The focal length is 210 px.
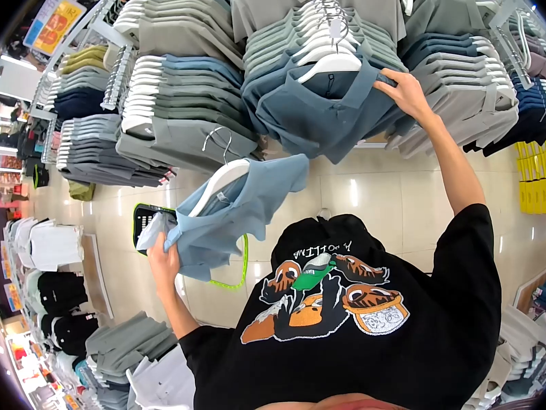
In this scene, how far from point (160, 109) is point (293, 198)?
3.948ft

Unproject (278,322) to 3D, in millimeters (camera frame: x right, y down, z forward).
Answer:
(6, 171, 272)

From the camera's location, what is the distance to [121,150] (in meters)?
0.58

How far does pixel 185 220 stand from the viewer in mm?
377

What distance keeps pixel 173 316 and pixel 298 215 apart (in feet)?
3.75

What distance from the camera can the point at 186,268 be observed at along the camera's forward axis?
0.48 meters

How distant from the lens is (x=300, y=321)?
24.6cm

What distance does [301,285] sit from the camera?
0.35 metres

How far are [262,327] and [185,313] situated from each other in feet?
0.76

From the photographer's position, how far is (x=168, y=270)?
0.39 m

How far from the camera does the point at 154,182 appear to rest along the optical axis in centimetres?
114.0

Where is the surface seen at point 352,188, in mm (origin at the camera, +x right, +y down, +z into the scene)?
(552, -115, 1388)

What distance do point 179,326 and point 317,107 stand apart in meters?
0.60

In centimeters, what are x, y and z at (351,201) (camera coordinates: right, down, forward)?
(53.6, -2.8, 138.0)

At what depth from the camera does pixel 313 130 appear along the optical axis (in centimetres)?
61.0

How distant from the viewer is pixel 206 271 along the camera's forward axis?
596 millimetres

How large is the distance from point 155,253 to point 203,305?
1452mm
